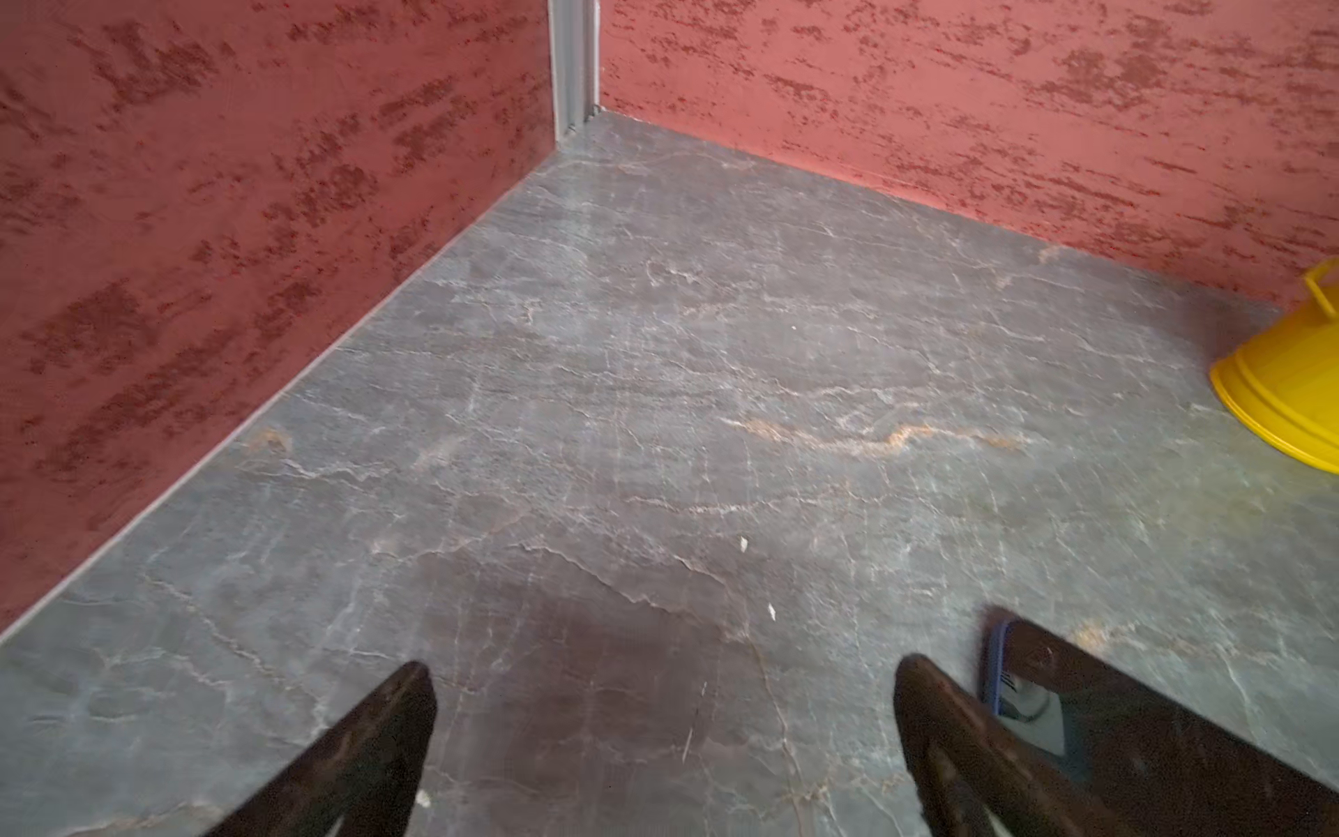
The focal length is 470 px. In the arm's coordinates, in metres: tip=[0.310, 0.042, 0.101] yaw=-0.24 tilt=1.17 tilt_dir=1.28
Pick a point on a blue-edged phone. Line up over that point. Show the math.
Blue-edged phone: pixel (1183, 780)
Going straight down, the gripper lands at: (634, 746)
Error right in the image ~ 0.199 m
Error up in the image ~ -0.010 m
Image right, in the arm's axes = (cos(yaw), sin(yaw)) = (cos(-0.24), sin(-0.24)) = (0.971, -0.238)
Image up, in the arm's axes = (-sin(yaw), cos(yaw)) = (0.238, 0.971)
Move = error right * image right + error up * image up = 0.199 * (0.971, -0.238) + (-0.010) * (0.238, 0.971) = (0.191, -0.057) m
Goal = tip + move = (0.310, 0.042) + (0.191, -0.057) = (0.501, -0.015) m
Length of the move = sqrt(0.191**2 + (-0.057)**2) = 0.199 m
Lined up to begin with (within 0.02 m)? 0.199 >= 0.02, so no
